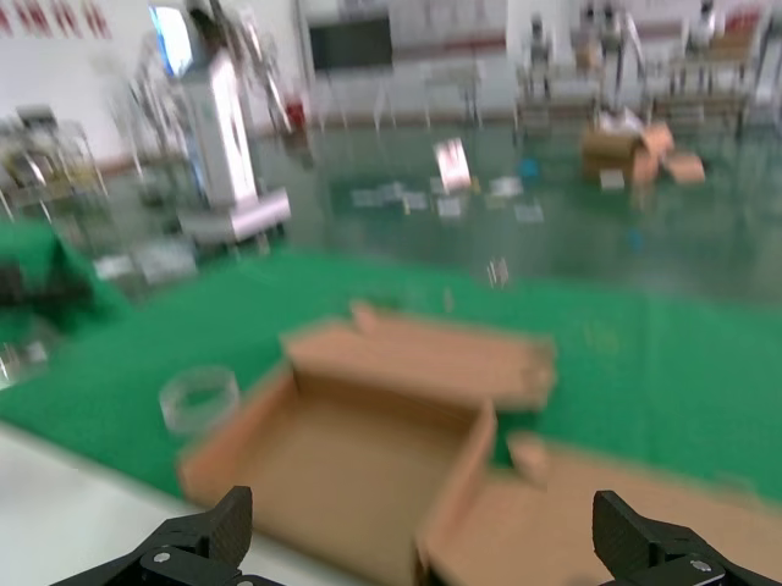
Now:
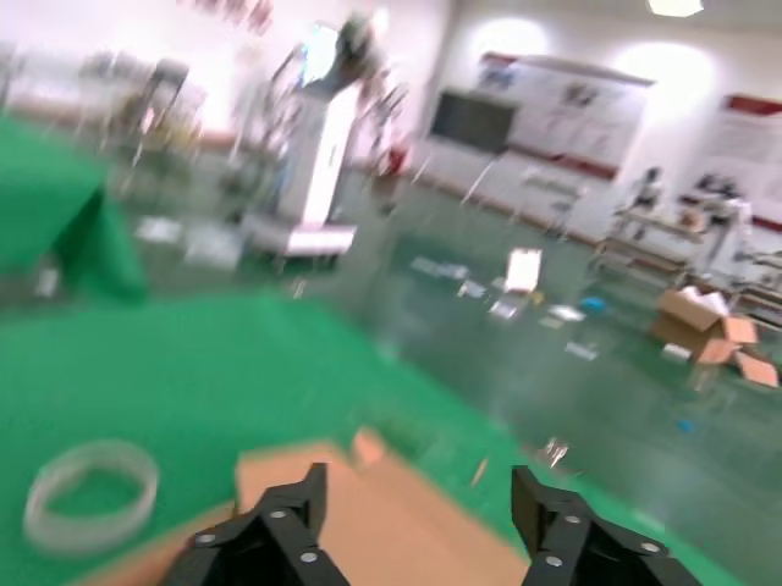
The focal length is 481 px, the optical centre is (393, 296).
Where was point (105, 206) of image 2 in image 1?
[67, 249]
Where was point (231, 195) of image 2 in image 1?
[157, 209]
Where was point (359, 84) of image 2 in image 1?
[229, 51]
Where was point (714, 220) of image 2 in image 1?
[607, 49]
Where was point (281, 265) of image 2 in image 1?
[236, 251]
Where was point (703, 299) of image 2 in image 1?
[620, 128]
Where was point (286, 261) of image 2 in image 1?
[239, 246]
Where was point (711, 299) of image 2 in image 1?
[627, 125]
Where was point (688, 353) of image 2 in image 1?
[622, 180]
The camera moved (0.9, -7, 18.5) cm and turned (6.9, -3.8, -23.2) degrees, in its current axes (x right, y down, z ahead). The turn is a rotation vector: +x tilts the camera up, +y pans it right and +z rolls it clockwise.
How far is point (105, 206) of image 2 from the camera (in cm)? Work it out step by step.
In image 1: (67, 249)
Lens distortion: small
Corrected for the turn = (67, 249) rotated by (-6.9, 3.8, 23.2) degrees = (147, 195)
Parallax in x = 147 - 105 = 42 px
Pixels from centre = 147 - 393 = -246 px
Depth = (focal length × move right - pixels from centre × move ahead) / parallax = (481 × 0.9 - (-246) × 18.5) / 42 = (432.9 - (-4551)) / 42 = 4983.9 / 42 = 118.7 cm
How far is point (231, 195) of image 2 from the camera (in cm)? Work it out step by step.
In image 1: (157, 209)
Lens distortion: small
Corrected for the turn = (157, 209) rotated by (-6.9, 3.8, 23.2) degrees = (239, 193)
Parallax in x = 239 - 231 = 8 px, too small to triangulate
Depth ≈ 454.2 cm
